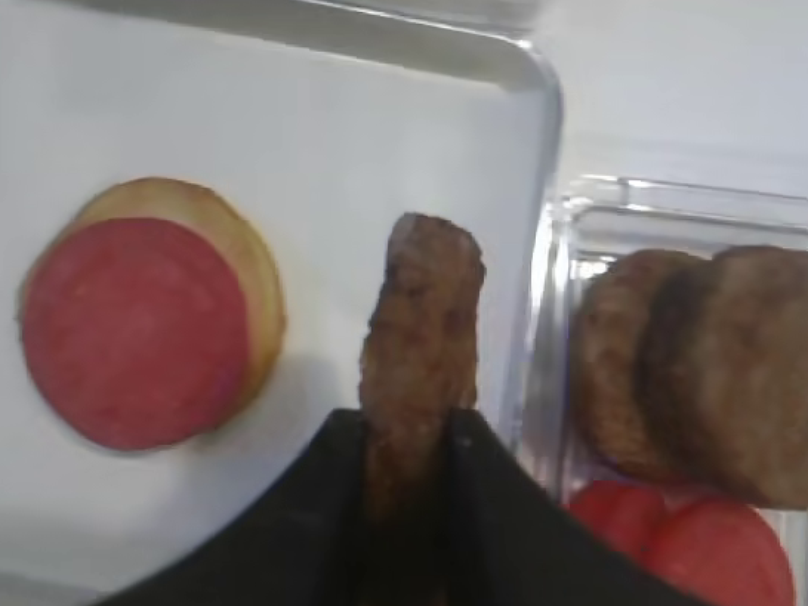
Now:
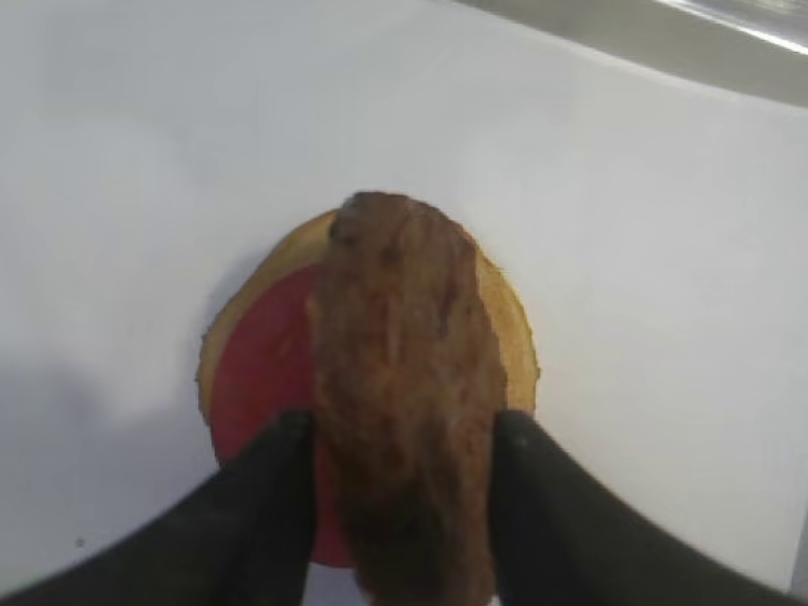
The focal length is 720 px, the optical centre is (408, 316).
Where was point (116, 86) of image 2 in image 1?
out of view
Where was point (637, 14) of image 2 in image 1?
[320, 18]
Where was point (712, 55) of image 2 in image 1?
[383, 41]
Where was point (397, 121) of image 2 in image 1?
[161, 118]
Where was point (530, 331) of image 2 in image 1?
[272, 256]
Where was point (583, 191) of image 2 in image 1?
[309, 152]
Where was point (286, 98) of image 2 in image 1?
[75, 112]
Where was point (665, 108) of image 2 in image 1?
[361, 84]
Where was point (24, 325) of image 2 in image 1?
out of view
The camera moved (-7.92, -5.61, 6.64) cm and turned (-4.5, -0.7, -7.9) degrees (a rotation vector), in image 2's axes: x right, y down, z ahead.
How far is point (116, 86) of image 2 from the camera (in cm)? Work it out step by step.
In image 1: out of view, so can't triangulate
Estimated depth ≈ 21.8 cm
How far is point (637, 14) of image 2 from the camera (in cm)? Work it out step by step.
In image 1: (320, 18)
Lens distortion: small
Without the rotation = (320, 18) rotated by (4.5, 0.7, 7.9) degrees = (373, -59)
Disparity in x = 373 - 637 = -264 px
Pixels from centre = 373 - 408 = -35 px
Depth = (focal length * move right - pixels from centre * move ahead) / disparity = (720 * (-7.92) - (-35) * 6.64) / (-264) = (-5702.4 - (-232.4)) / (-264) = -5470 / (-264) = 20.7 cm
